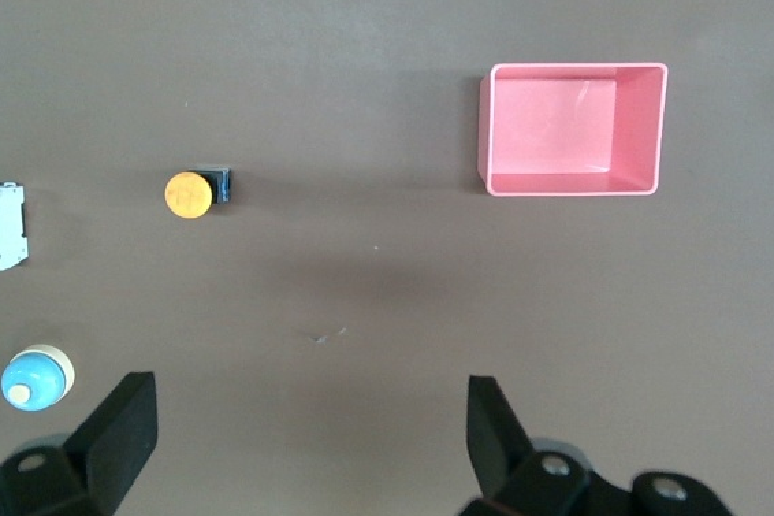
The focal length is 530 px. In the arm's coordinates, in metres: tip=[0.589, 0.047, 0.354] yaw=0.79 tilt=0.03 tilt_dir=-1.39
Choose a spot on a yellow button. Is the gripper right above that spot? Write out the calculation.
Yellow button: pixel (189, 190)
Spot straight below the gripper: (344, 204)
Error right in the picture ≈ -0.128 m
Error up in the picture ≈ 0.025 m
Picture right, in the arm's axes = (cos(yaw), sin(yaw)) = (cos(0.79), sin(0.79)) = (0.704, 0.710)
Picture up, in the arm's axes = (-sin(yaw), cos(yaw)) = (-0.710, 0.704)
Move = error right × picture right + error up × picture up = -0.128 × (0.704, 0.710) + 0.025 × (-0.710, 0.704) = (-0.108, -0.073) m
Goal = tip + move = (0.589, 0.047) + (-0.108, -0.073) = (0.481, -0.026) m
Distance to move = √((-0.108)² + (-0.073)²) = 0.130 m
Lined up (within 0.02 m)? 0.130 ≥ 0.02, so no
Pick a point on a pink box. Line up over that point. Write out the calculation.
Pink box: pixel (565, 129)
Spot straight below the gripper: (344, 204)
Error right in the picture ≈ 0.211 m
Error up in the picture ≈ 0.073 m
Picture right, in the arm's axes = (cos(yaw), sin(yaw)) = (cos(0.79), sin(0.79)) = (0.704, 0.710)
Picture up, in the arm's axes = (-sin(yaw), cos(yaw)) = (-0.710, 0.704)
Move = error right × picture right + error up × picture up = 0.211 × (0.704, 0.710) + 0.073 × (-0.710, 0.704) = (0.097, 0.201) m
Goal = tip + move = (0.589, 0.047) + (0.097, 0.201) = (0.686, 0.248) m
Distance to move = √(0.097² + 0.201²) = 0.223 m
Lined up to begin with (within 0.02 m)? 0.223 ≥ 0.02, so no
